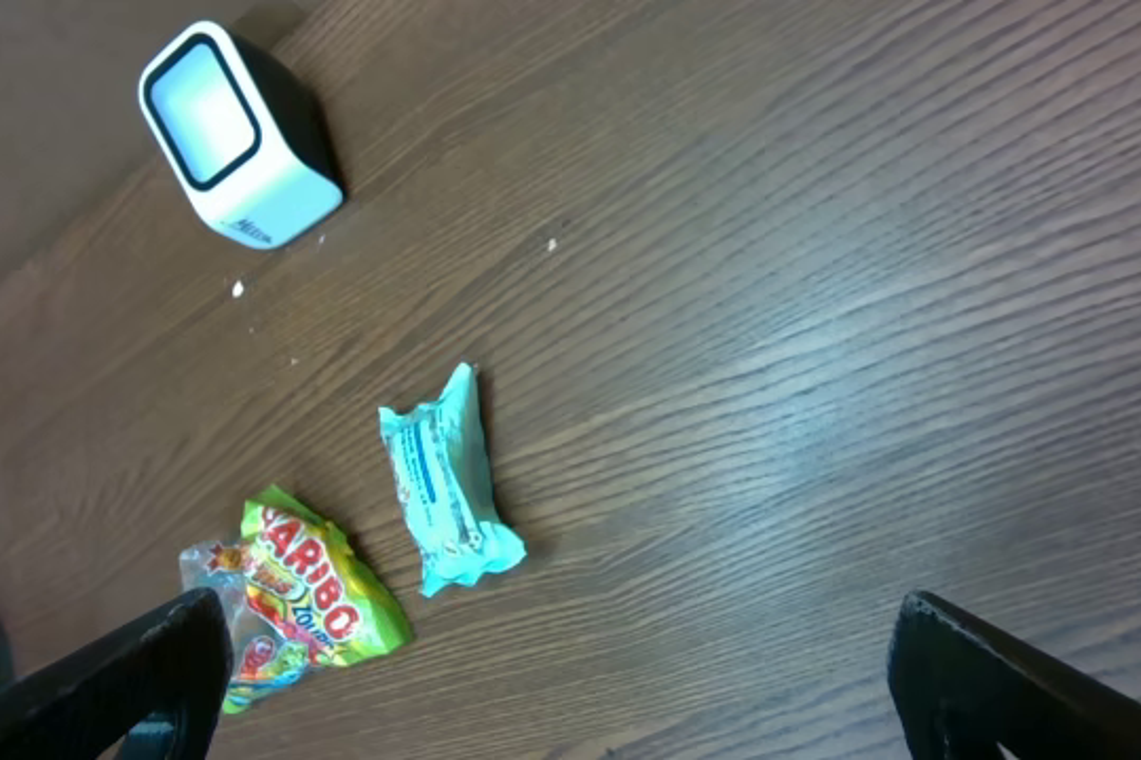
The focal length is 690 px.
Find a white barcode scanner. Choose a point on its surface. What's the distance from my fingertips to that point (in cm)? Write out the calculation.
Where the fingertips would meet: at (554, 628), depth ≈ 9.5 cm
White barcode scanner: at (227, 104), depth ≈ 43.8 cm
Ahead = object depth − fingertip depth = 43.8 − 9.5 = 34.3 cm
Right of the fingertips ≈ -21.1 cm
Down from the fingertips ≈ -21.1 cm
Total distance = √(ahead² + right² + down²) = √(34.3² + (-21.1)² + (-21.1)²) = 45.5 cm
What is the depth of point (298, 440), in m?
0.49
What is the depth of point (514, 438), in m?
0.41
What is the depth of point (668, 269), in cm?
37.6
